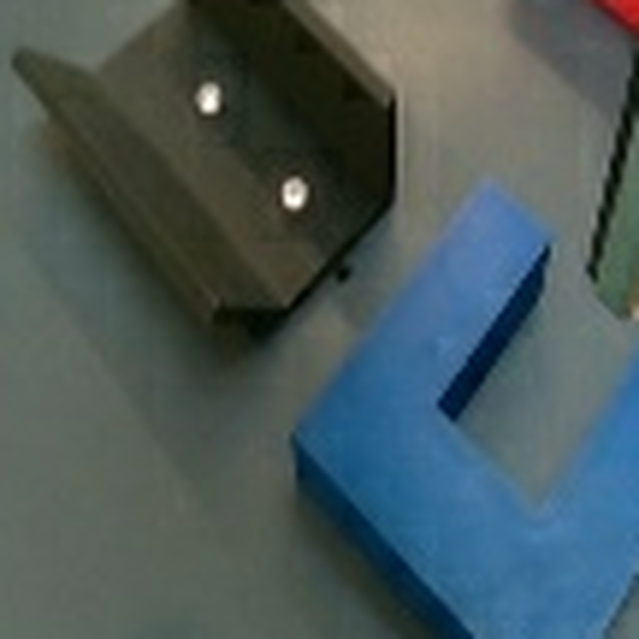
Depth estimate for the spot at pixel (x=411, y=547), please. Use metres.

0.273 meters

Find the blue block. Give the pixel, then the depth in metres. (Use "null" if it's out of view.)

(x=499, y=553), 0.271 meters

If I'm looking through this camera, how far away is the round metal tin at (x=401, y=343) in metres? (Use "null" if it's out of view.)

null

